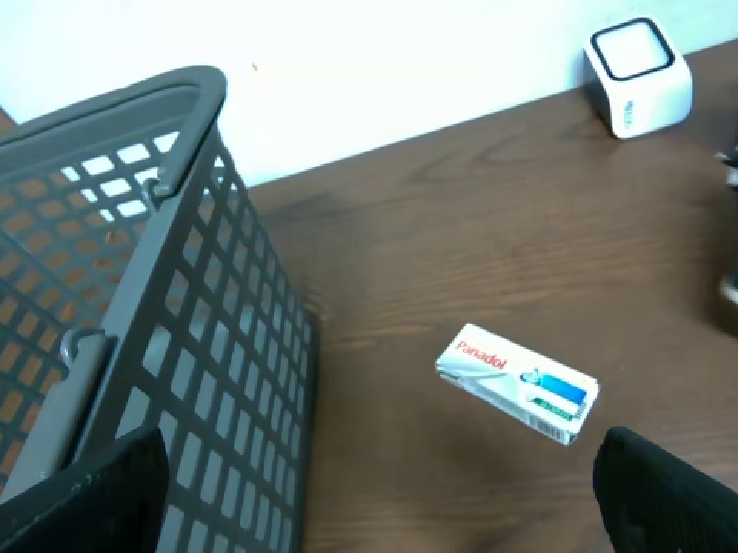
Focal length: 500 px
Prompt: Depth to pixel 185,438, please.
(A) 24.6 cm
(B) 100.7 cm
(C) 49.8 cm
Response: (A) 24.6 cm

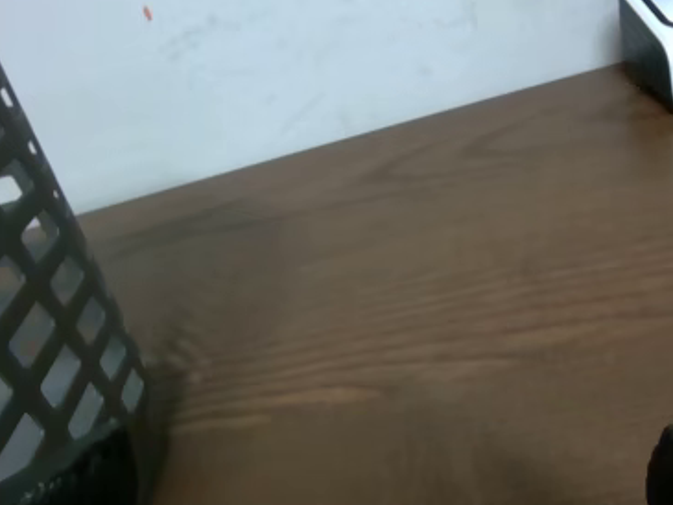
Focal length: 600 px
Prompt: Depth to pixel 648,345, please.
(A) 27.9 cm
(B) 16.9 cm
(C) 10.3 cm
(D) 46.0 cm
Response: (A) 27.9 cm

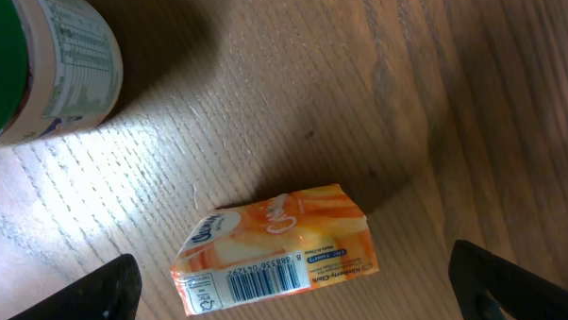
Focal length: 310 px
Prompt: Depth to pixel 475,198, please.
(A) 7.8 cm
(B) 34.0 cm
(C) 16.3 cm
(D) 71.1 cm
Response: (C) 16.3 cm

